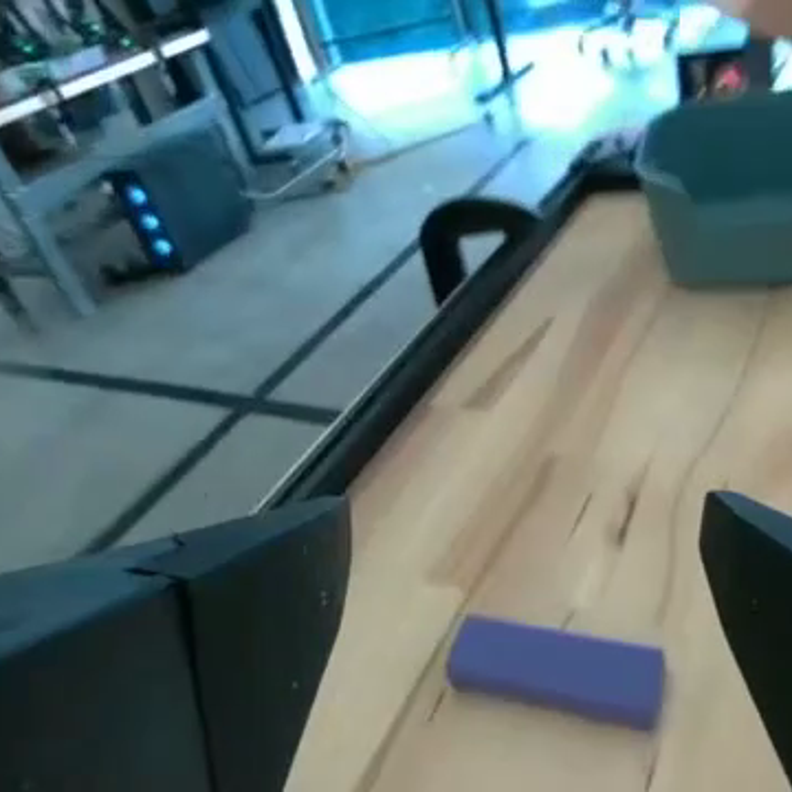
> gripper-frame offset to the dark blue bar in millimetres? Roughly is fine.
right 25 mm, down 117 mm and forward 107 mm
